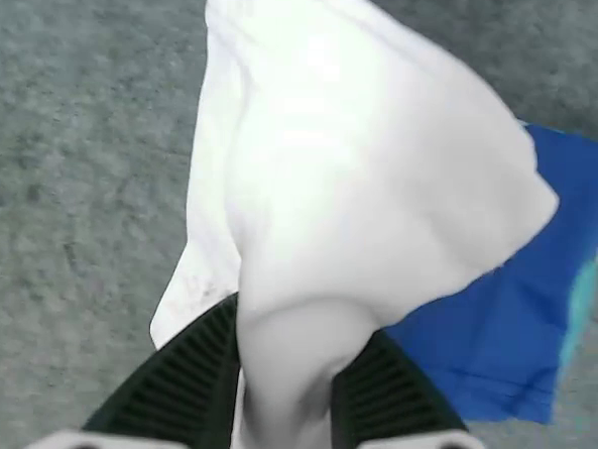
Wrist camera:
What's the distance from my viewpoint to the blue shirt at (499, 359)? Tell me briefly.
=> Around 246 mm.
Estimate depth: the point at (89, 169). Tell me briefly.
=> About 259 mm from the camera.
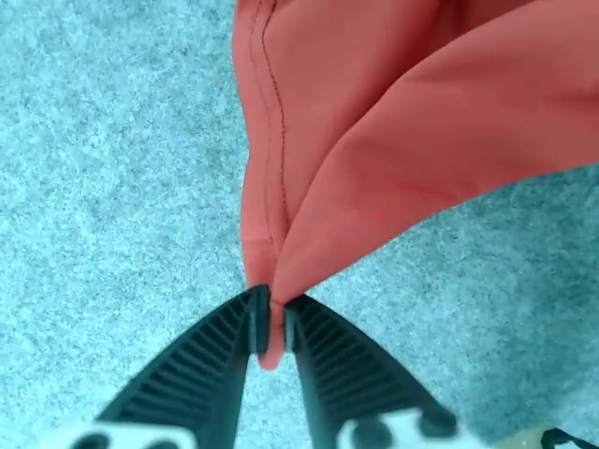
What's the distance from my viewpoint to the point at (40, 210)? Tell me briefly.
=> Around 225 mm.
Estimate depth: the point at (531, 278). Tell me briefly.
=> About 215 mm from the camera.
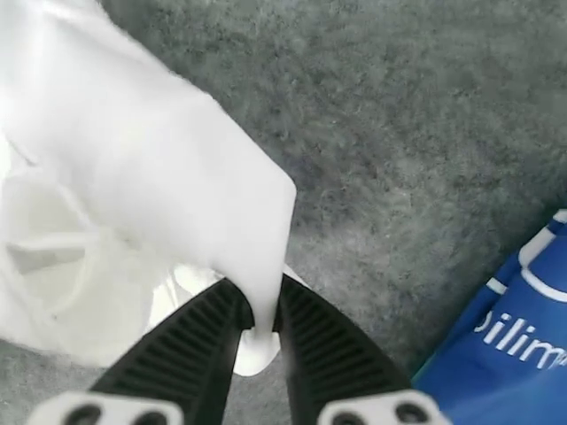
What's the distance from my viewpoint to the white shirt at (160, 177)? Tell me briefly.
=> Around 132 mm.
Estimate depth: the point at (27, 407). Tell me briefly.
=> About 256 mm from the camera.
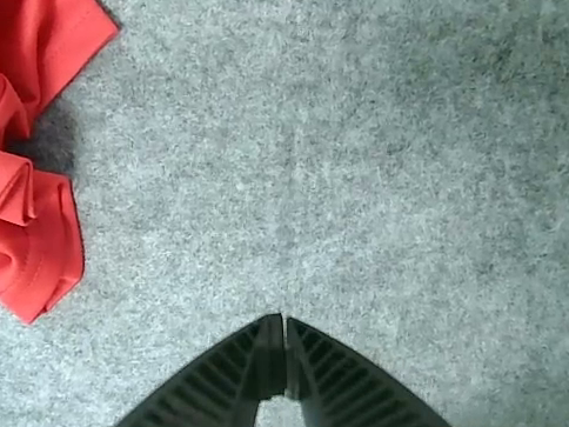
What's the distance from my viewpoint to the crumpled red cotton shirt at (4, 179)? Tell me briefly.
=> Around 192 mm.
Estimate depth: the point at (300, 2). Tell me briefly.
=> About 207 mm from the camera.
